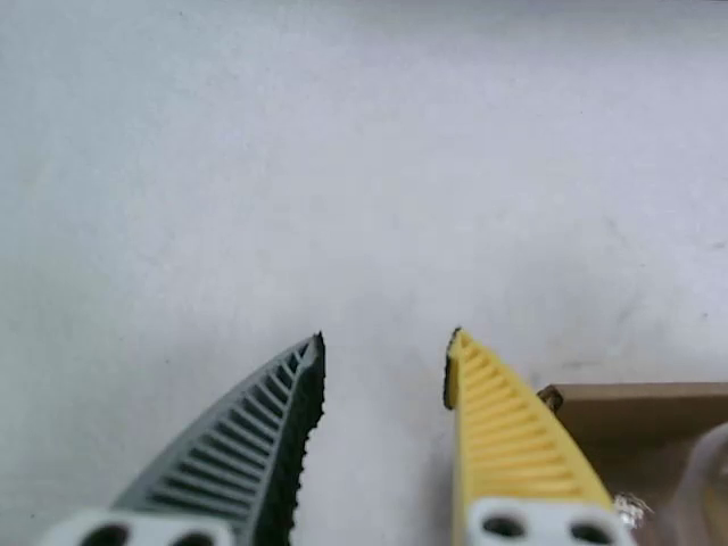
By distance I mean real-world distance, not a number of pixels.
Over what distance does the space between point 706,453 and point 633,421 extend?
44mm

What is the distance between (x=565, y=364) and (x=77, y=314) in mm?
215

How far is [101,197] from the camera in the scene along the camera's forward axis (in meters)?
0.27

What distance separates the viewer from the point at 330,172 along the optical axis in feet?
0.92

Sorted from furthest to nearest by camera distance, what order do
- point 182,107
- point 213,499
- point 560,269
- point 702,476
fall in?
1. point 182,107
2. point 560,269
3. point 702,476
4. point 213,499

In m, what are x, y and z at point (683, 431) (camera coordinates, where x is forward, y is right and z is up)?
(0.177, 0.109, -0.054)

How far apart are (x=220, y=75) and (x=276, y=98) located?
46mm

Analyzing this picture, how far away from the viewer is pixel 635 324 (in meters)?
0.22

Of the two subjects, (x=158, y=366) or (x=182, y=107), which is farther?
(x=182, y=107)

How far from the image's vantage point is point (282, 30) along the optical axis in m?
0.36

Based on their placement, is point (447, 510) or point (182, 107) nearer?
point (447, 510)

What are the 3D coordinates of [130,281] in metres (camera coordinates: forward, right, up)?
(0.243, -0.111, -0.003)

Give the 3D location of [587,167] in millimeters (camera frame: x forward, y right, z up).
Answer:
(278, 120, 58)

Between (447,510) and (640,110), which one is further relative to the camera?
(640,110)

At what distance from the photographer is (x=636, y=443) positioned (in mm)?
185

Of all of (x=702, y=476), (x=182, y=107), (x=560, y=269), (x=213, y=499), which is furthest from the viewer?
(x=182, y=107)

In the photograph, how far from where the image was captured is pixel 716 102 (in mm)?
304

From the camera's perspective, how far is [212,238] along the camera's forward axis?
25.7 cm

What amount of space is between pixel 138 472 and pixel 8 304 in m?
0.11

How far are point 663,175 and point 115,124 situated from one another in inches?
12.24

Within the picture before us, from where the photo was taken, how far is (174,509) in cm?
7.8

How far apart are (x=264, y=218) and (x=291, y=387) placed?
0.17 m

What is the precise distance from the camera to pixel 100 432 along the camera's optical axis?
0.667ft
